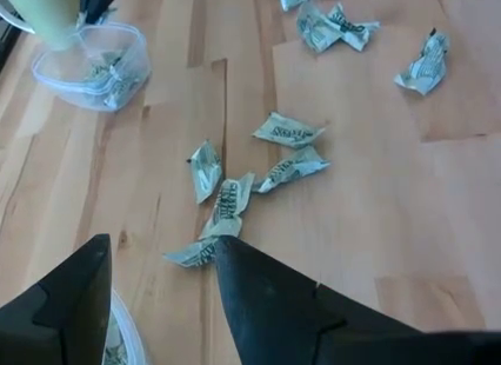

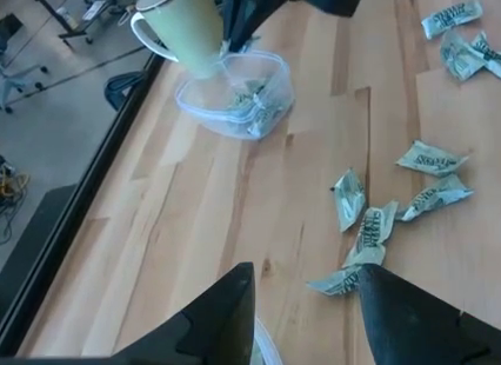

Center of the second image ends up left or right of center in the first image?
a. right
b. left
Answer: b
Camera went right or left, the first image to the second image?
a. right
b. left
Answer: b
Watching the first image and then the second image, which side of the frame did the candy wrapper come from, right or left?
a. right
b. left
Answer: b
